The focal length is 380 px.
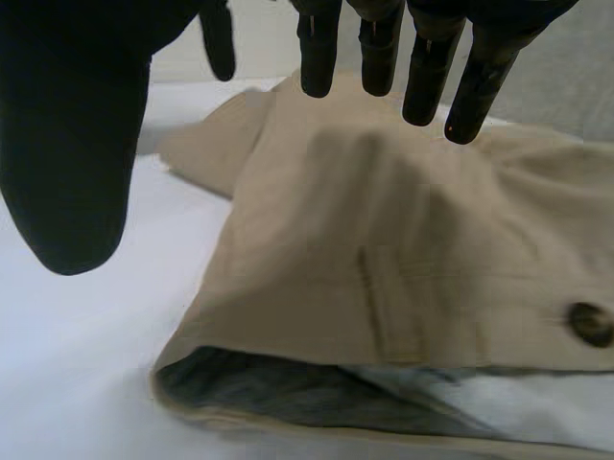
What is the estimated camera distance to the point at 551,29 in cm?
58.5

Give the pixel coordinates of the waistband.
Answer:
(384, 317)

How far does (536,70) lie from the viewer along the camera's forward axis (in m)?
0.613

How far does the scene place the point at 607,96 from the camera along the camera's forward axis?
562 mm

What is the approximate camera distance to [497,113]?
2.202 ft
